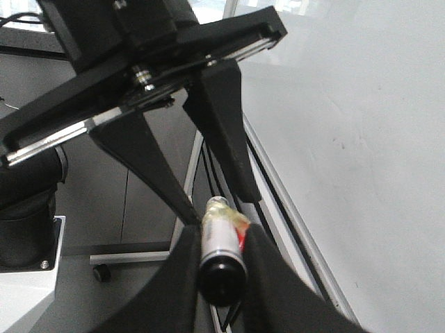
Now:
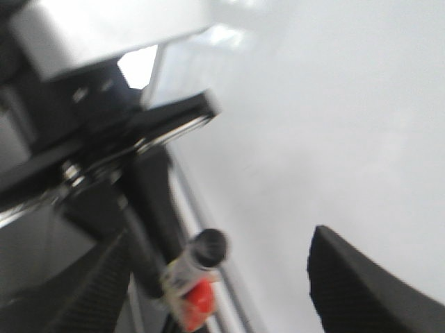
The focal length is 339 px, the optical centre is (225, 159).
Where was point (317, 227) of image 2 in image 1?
on the gripper
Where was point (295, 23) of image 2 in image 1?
out of view
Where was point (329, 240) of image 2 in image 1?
on the gripper
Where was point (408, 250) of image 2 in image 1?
out of view
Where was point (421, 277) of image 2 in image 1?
out of view
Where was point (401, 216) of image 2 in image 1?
out of view
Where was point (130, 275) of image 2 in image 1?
on the gripper
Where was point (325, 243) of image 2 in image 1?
on the gripper
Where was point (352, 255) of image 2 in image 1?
on the gripper
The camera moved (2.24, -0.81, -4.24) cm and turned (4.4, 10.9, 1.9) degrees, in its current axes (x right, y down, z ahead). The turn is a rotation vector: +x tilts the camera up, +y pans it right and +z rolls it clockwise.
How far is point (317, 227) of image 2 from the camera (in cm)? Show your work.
In image 1: it moves with the camera, so can't triangulate
Depth by eye ≈ 11.1 cm
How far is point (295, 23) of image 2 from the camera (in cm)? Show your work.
In image 1: out of view, so can't triangulate
Depth by eye ≈ 36.5 cm
